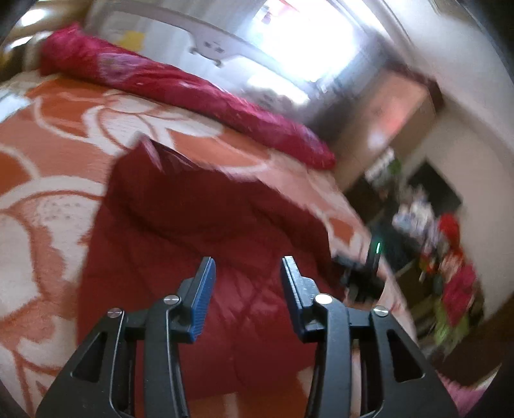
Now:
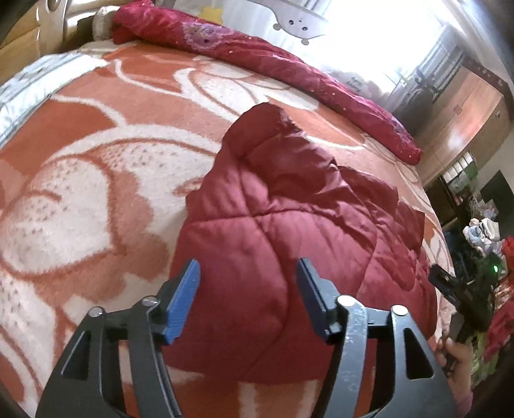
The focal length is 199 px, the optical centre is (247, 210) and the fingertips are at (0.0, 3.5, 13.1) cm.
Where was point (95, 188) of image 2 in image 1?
[20, 243]
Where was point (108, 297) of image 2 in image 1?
[45, 337]
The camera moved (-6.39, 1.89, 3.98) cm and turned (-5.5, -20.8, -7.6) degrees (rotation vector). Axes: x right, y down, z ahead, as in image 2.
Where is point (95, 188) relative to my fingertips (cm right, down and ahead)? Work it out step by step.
Match in image 1: (20, 243)
Lens distortion: too large to triangulate
Estimated depth ≈ 20.3 cm
Right of the camera ≈ -20.0 cm
Down from the camera ≈ -2.9 cm
Offset = (right, down, depth) - fingertips = (-20.0, -2.9, 20.3) - (0.0, 3.5, 13.1) = (-20.0, -6.4, 7.2) cm
Between the fingers? no
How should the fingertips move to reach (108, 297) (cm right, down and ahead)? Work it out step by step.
Match in image 1: (45, 337)
Lens distortion: too large to triangulate
Estimated depth ≈ 15.0 cm
Right of the camera ≈ -14.1 cm
Down from the camera ≈ 8.8 cm
Offset = (right, down, depth) - fingertips = (-14.1, 8.8, 15.0) - (0.0, 3.5, 13.1) = (-14.1, 5.3, 1.9) cm
Between the fingers? no
